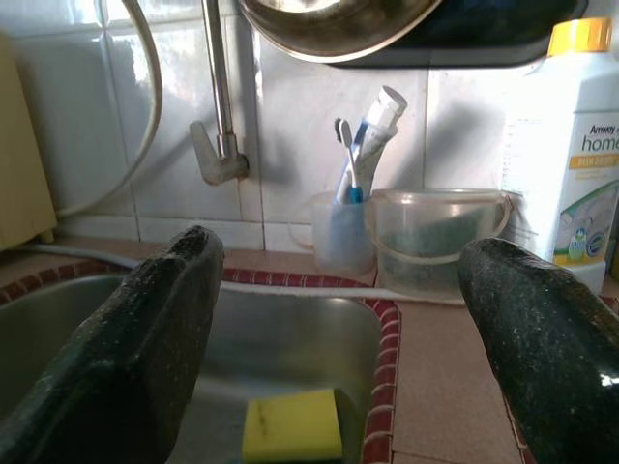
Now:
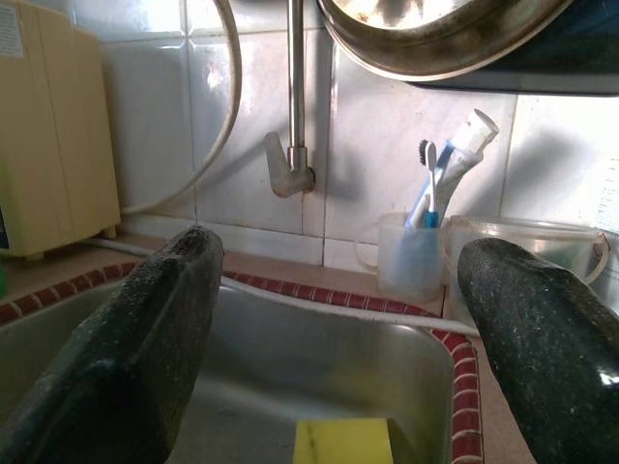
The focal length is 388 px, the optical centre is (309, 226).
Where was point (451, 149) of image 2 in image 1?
[365, 125]
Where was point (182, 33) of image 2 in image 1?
[99, 25]
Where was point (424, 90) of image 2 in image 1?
[342, 71]
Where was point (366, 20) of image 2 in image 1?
[274, 5]
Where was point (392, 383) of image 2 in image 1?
[333, 354]
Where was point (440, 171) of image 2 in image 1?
[358, 148]
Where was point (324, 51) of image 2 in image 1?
[244, 38]
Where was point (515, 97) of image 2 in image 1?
[427, 72]
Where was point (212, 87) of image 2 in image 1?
[138, 80]
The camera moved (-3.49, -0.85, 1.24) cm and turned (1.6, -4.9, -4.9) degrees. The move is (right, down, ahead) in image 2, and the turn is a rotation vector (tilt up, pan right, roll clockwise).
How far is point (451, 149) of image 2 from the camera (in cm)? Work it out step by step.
Match in image 1: (365, 125)
Lens distortion: small
With the camera's turn undone = (365, 125) rotated by (-1.6, 4.9, 4.9) degrees = (407, 141)
Shift in x = 407 - 451 = -44 px
Pixels from centre = 407 - 309 = 98 px
Depth = (focal length × move right - pixels from centre × move ahead) / shift = (388 × (-3.49) - 98 × 1.24) / (-44) = (-1354.12 - 121.52) / (-44) = -1475.64 / (-44) = 33.5 cm
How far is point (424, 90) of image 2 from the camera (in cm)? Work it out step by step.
Match in image 1: (342, 71)
Lens distortion: small
With the camera's turn undone = (342, 71) rotated by (-1.6, 4.9, 4.9) degrees = (388, 86)
Shift in x = 388 - 424 = -36 px
Pixels from centre = 388 - 309 = 79 px
Depth = (focal length × move right - pixels from centre × move ahead) / shift = (388 × (-3.49) - 79 × 1.24) / (-36) = (-1354.12 - 97.96) / (-36) = -1452.08 / (-36) = 40.3 cm
